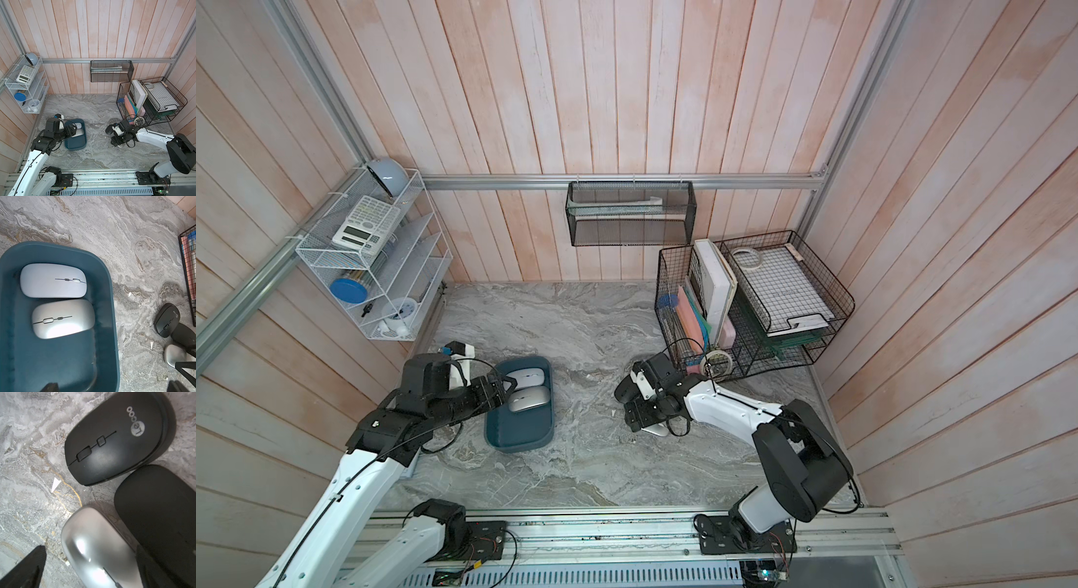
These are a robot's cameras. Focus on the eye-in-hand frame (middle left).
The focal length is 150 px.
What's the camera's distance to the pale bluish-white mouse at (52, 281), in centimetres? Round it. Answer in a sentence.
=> The camera sees the pale bluish-white mouse at (52, 281) at a depth of 26 centimetres.
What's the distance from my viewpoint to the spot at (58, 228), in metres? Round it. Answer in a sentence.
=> The distance between the lens and the spot at (58, 228) is 0.32 metres.
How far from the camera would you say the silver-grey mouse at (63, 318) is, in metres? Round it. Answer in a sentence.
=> The estimated depth of the silver-grey mouse at (63, 318) from the camera is 0.26 metres.
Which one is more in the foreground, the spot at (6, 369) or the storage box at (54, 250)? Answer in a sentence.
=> Comparing the spot at (6, 369) with the storage box at (54, 250), the nearer to the camera is the spot at (6, 369).
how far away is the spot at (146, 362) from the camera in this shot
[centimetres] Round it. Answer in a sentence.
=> From where the picture was taken, the spot at (146, 362) is about 34 centimetres away.
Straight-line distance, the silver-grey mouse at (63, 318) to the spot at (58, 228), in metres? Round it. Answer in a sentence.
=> The spot at (58, 228) lies at a distance from the silver-grey mouse at (63, 318) of about 0.18 metres.
